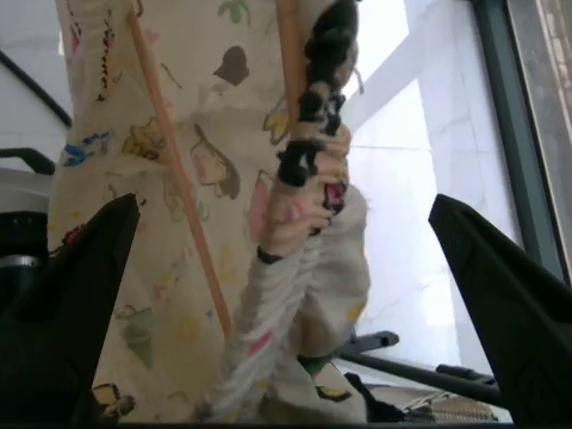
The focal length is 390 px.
Farther one, point <486, 144> or point <13, 271>? Answer in a sentence. Point <486, 144> is more distant.
Is the gap between the camera and point <430, 355> smaller than 0.5m? No.
Checking: how far is point <383, 160> from my camera right now? Tell me briefly. Around 1.20m.
Tell me if point <541, 199> is nearer to the camera than 2m. Yes.
Judging from the image, how far is point <383, 160> from point <13, 271>? Tell me briefly. Roughly 0.99m.
What's the range from the camera to point <418, 207>? Answer in a sentence. Point <418, 207> sits about 1.18m away.
